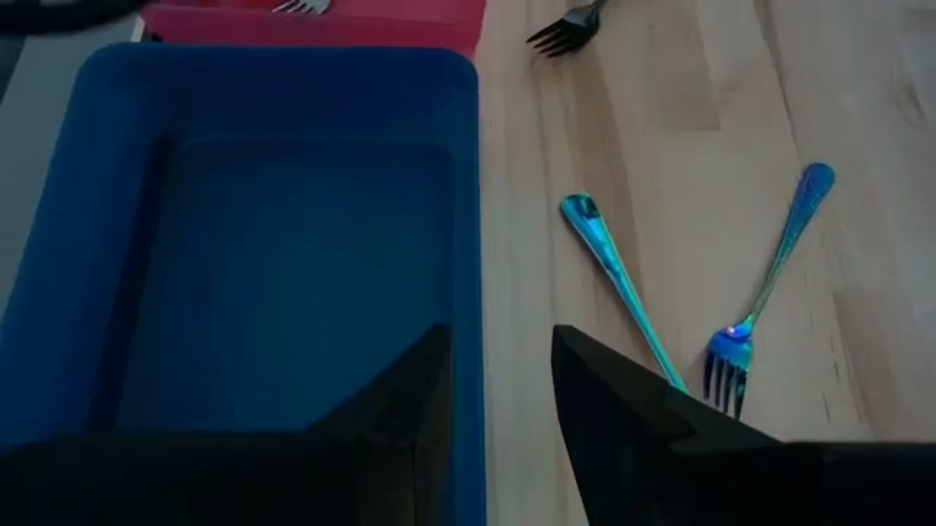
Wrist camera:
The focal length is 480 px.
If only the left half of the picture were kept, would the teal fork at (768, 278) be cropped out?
yes
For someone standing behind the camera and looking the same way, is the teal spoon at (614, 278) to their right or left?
right
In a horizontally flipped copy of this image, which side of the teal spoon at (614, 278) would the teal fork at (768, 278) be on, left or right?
left
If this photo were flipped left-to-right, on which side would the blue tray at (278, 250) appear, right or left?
right
